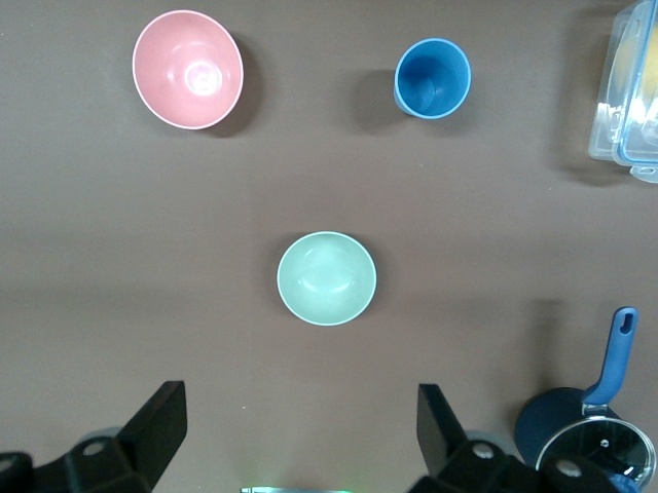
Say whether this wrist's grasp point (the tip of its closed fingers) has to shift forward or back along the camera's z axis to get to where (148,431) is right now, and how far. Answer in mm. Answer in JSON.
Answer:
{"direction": "back", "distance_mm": 44}

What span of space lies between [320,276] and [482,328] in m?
0.264

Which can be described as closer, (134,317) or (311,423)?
(134,317)

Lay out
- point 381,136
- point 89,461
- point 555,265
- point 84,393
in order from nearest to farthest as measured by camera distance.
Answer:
1. point 89,461
2. point 381,136
3. point 555,265
4. point 84,393

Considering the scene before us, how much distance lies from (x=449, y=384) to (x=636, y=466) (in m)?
0.273

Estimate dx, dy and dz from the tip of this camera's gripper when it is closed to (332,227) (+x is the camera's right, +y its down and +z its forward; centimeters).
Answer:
(1.2, -9.0, 41.6)

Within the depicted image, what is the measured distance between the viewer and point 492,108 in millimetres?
537

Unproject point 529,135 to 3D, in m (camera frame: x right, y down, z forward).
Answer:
(0.273, -0.156, 0.545)

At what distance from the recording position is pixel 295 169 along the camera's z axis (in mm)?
560

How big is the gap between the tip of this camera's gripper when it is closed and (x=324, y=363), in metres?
0.483

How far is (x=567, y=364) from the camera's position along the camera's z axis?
0.626 metres

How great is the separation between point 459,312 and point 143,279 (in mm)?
483

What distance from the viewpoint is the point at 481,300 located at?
602 mm

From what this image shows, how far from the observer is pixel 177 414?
0.468 feet

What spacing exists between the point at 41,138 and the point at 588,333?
0.858 meters

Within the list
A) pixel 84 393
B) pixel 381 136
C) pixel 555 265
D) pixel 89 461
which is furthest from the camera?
pixel 84 393

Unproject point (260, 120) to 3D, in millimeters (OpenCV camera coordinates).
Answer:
(-97, -175, 544)

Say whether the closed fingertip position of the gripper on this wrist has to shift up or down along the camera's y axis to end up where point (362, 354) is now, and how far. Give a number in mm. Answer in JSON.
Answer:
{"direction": "down", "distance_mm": 108}

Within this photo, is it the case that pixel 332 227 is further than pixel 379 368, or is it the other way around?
pixel 379 368

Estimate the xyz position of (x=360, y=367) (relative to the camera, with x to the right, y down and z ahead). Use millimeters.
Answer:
(46, 189, 631)

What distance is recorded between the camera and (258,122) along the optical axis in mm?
545

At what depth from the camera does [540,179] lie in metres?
0.558

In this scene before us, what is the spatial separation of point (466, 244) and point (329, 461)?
430 millimetres

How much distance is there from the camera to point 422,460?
2.203 ft

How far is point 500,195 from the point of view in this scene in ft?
1.852

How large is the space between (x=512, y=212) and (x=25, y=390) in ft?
2.688
